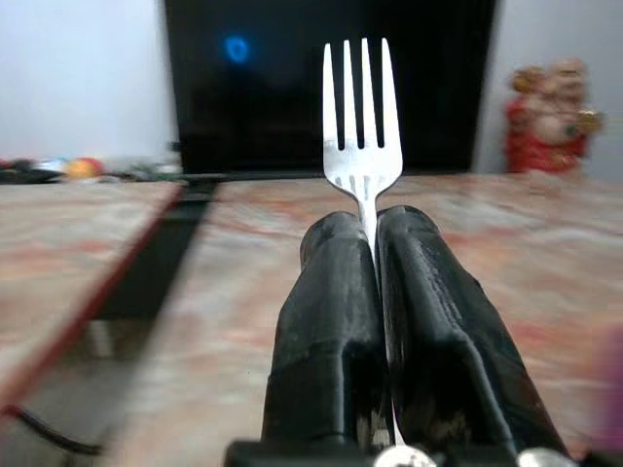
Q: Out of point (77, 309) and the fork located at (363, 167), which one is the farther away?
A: Point (77, 309)
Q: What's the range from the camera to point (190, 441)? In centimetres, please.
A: 25.9 centimetres
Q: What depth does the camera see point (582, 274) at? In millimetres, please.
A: 487 millimetres
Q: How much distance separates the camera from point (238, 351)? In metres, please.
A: 0.345 metres
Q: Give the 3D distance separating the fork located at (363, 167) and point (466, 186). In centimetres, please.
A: 85.8 centimetres
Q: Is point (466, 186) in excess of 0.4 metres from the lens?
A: Yes
